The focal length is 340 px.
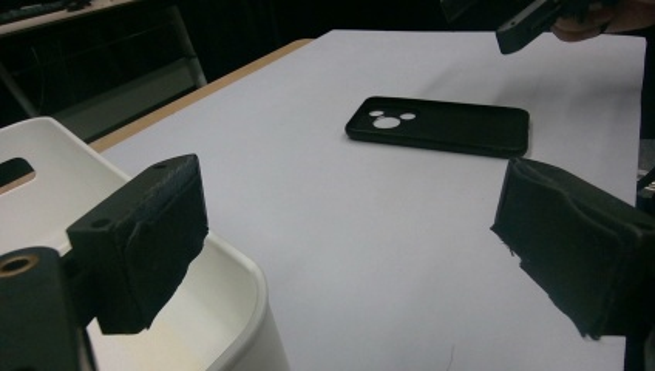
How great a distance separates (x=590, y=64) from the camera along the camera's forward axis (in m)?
0.412

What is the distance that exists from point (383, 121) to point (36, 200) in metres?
0.322

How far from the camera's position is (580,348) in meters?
0.162

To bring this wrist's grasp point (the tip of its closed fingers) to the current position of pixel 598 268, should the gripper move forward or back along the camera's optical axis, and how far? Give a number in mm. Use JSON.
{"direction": "back", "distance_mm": 49}

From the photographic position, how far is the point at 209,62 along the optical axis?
89.42 inches

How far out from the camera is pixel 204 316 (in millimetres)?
197

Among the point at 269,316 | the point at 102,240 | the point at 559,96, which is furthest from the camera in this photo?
the point at 559,96

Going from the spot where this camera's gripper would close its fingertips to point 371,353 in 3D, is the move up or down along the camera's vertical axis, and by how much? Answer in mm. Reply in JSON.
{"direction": "down", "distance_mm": 86}

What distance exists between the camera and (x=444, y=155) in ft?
0.996

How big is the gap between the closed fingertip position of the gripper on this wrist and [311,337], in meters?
0.113

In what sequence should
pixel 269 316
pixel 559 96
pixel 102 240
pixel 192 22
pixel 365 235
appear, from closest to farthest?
pixel 102 240, pixel 269 316, pixel 365 235, pixel 559 96, pixel 192 22

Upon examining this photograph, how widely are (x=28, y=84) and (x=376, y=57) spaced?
168.8 centimetres

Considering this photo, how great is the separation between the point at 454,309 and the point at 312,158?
194mm

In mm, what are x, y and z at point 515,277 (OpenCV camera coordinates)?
(111, 54, 197)

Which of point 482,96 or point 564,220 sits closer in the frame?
point 564,220

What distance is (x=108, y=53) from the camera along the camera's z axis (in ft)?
5.624

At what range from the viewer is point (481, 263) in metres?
0.208

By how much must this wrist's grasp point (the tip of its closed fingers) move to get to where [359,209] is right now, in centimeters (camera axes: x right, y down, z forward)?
(1.5, 1.7, 15.1)

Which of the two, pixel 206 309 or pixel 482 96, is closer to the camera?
pixel 206 309

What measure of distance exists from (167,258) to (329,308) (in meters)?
0.139

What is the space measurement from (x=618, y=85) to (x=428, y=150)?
0.238m

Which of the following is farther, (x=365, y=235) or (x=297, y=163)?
(x=297, y=163)

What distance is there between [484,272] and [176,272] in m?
0.182

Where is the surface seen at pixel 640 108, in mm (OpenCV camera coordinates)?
(301, -74, 320)

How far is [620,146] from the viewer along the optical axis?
28.0 cm

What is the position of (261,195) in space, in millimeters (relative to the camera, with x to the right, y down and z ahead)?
(-57, 9, 294)

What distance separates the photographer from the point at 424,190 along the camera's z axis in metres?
0.269
